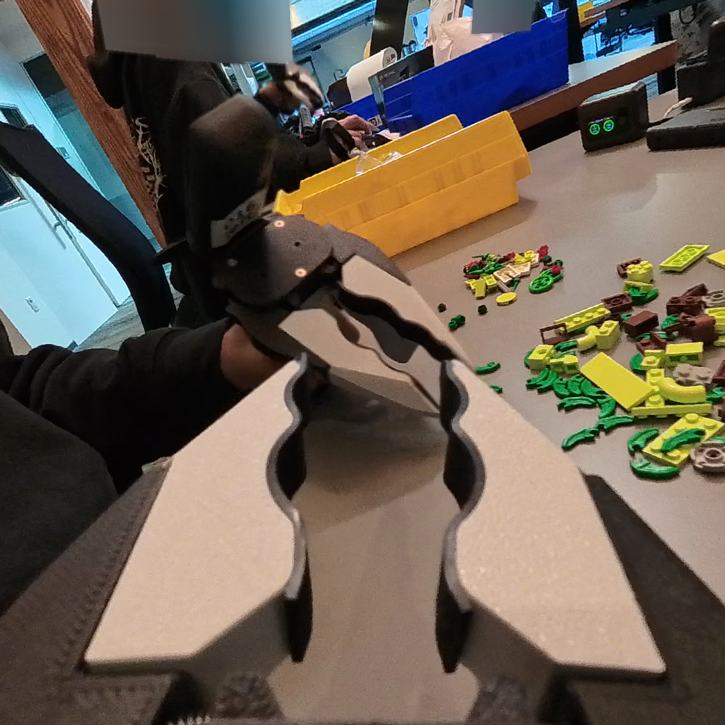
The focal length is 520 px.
the point at (57, 570)–the point at (545, 274) distance (m): 0.41
the point at (656, 380)–the point at (714, 604) distance (m): 0.22
the point at (458, 268)–the point at (553, 426) distance (m): 0.29
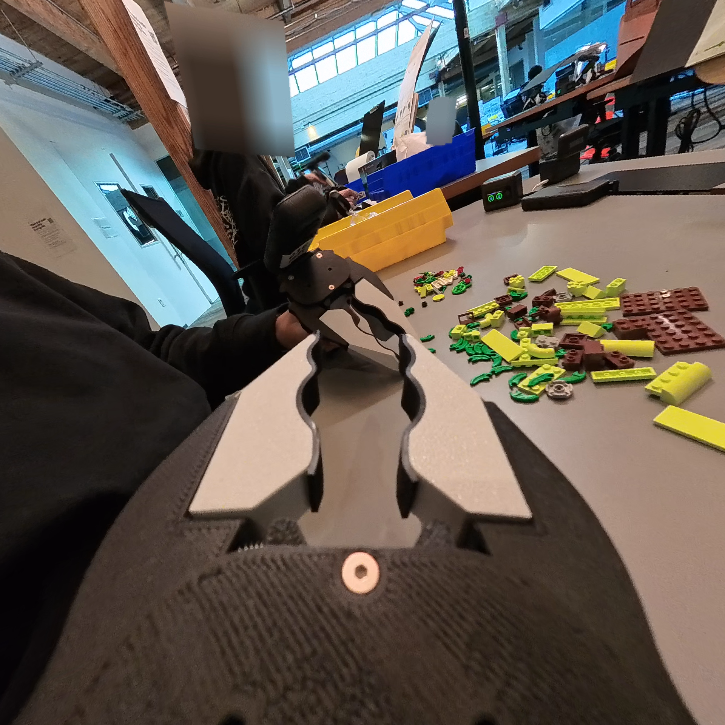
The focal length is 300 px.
the point at (544, 148)–the point at (685, 464) distance (m): 3.75
the point at (506, 284)–the point at (125, 168) distance (m): 5.94
the point at (412, 320)–the point at (135, 447) distance (m): 0.31
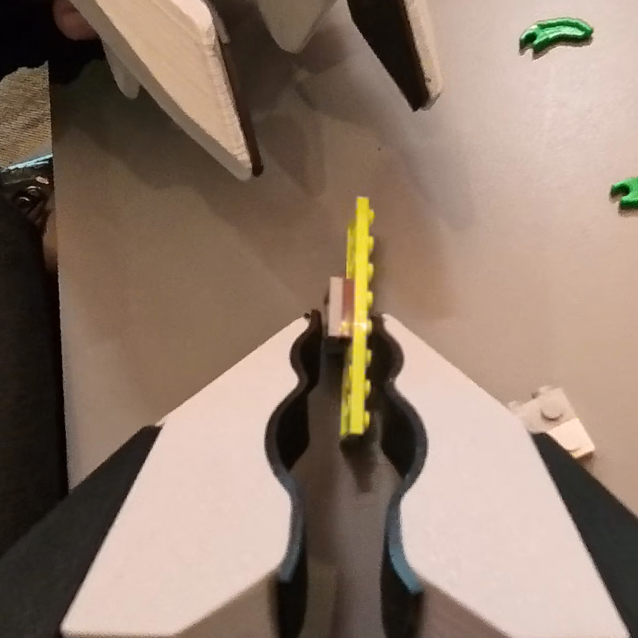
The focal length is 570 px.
the point at (233, 595)–the point at (350, 581) distance (m): 0.08
the point at (97, 404)–the point at (424, 536) distance (m): 0.14
the point at (23, 472)–the point at (321, 507) distance (m): 0.10
